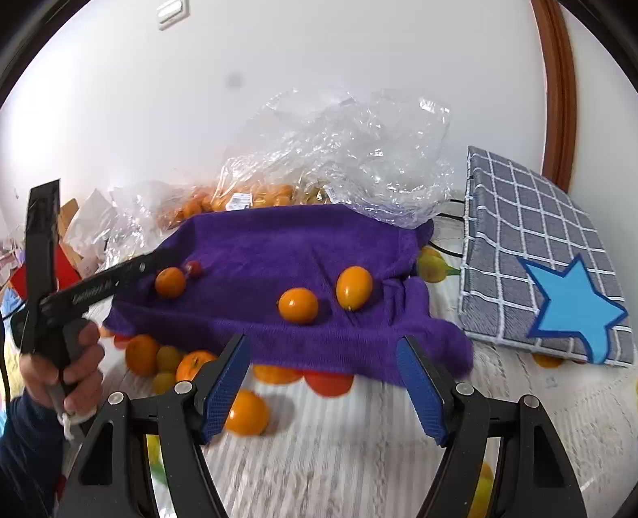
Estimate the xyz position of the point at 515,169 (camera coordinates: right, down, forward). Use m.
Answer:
(0.309, -0.149, 0.286)

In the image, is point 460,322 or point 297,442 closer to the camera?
point 297,442

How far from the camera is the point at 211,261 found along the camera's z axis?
31.9 centimetres

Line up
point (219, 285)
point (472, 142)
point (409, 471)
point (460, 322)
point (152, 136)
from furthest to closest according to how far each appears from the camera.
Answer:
1. point (152, 136)
2. point (472, 142)
3. point (219, 285)
4. point (460, 322)
5. point (409, 471)

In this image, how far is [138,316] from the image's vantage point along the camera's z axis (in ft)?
0.69

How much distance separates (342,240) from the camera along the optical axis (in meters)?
0.31

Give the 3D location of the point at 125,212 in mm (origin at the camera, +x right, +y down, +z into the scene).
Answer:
(-388, -101, 385)

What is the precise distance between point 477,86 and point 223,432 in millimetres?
623

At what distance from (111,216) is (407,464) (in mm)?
724

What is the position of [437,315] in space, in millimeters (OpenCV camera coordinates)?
(109, 51, 208)

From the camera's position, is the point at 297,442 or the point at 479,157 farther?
the point at 479,157

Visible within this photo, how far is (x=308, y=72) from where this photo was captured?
1.224ft

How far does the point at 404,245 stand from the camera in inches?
9.62

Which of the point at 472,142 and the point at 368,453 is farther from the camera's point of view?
the point at 472,142

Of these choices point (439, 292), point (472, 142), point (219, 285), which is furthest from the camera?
point (472, 142)

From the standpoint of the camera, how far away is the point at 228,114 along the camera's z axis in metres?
0.44

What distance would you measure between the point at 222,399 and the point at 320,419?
0.337ft

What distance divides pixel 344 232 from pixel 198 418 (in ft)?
0.94

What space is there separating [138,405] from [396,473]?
5.79 inches

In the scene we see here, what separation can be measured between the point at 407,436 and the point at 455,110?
0.51m

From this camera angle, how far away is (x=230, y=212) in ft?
1.20

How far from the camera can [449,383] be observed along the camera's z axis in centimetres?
7.2

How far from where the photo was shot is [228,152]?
0.44 meters
